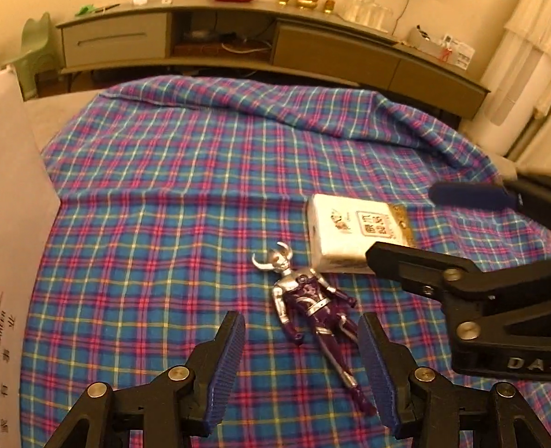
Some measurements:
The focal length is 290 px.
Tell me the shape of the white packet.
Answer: It is roughly rectangular with slightly rounded corners.
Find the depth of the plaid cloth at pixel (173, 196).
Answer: About 19.9 centimeters
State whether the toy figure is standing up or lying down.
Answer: The toy figure is lying down.
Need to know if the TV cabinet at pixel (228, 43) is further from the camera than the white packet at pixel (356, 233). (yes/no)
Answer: Yes
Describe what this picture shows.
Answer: A purple and silver toy figure with horns lies next to a white packet on a plaid cloth, with gripper fingers at the edge of the view and a long low cabinet in the background.
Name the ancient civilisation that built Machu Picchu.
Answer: The Inca built Machu Picchu.
